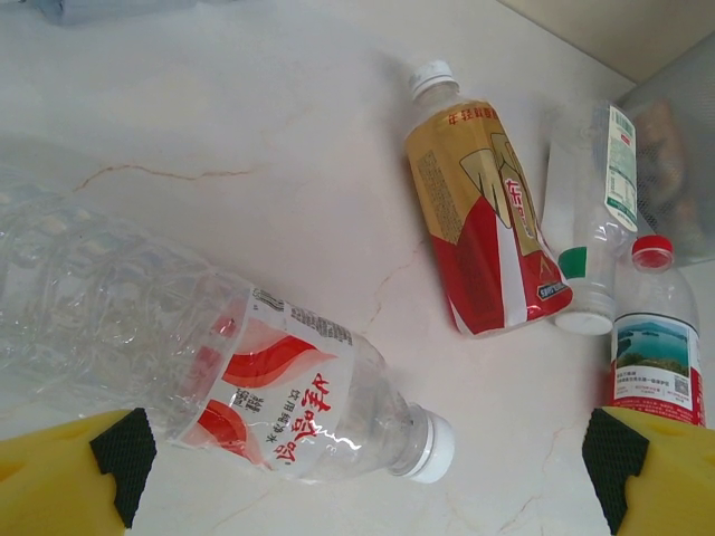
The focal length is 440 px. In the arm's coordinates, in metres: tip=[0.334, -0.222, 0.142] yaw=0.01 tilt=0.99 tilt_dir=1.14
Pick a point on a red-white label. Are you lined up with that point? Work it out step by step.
Red-white label: pixel (276, 399)
Spot straight below the gripper: (254, 441)
Offset right in the image ~ 0.004 m
Offset up in the image ~ 0.014 m
Image right, in the arm's axes = (cos(yaw), sin(yaw)) = (cos(0.01), sin(0.01)) = (1.000, 0.010)
Image up, in the arm's axes = (-sin(yaw), cos(yaw)) = (-0.010, 1.000)
Move = offset right * image right + offset up * image up = 0.004 * (1.000, 0.010) + 0.014 * (-0.010, 1.000) = (0.004, 0.014) m
Target = tip + move = (0.334, -0.222) + (0.004, 0.014) = (0.338, -0.208) m
Length of the move = sqrt(0.004**2 + 0.014**2) = 0.015 m
Lined up (within 0.02 m)? 0.015 < 0.02, so yes
